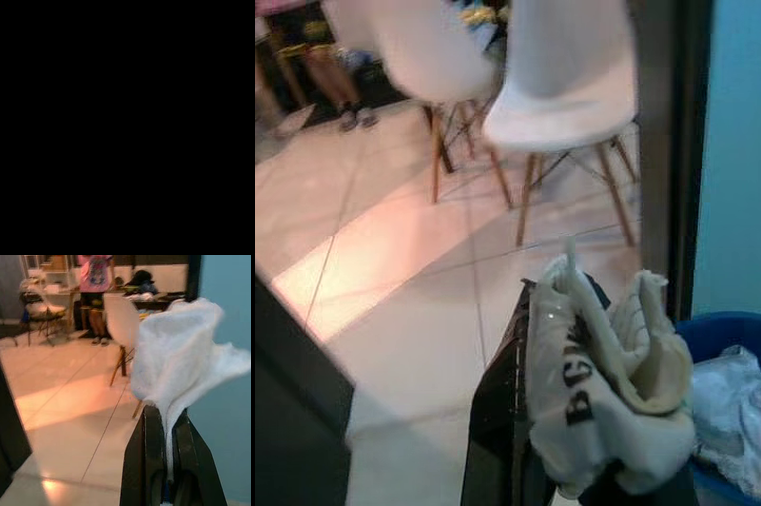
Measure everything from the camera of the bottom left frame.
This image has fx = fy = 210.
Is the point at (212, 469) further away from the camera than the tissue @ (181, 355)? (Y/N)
N
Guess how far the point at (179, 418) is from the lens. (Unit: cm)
I'd say 8.3 centimetres.
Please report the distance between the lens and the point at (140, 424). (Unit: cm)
About 8.2 centimetres from the camera.
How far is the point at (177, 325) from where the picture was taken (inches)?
Looks like 4.5 inches.
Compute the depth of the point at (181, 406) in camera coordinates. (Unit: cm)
Approximately 8.5 centimetres.
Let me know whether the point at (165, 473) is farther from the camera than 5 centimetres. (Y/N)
Y
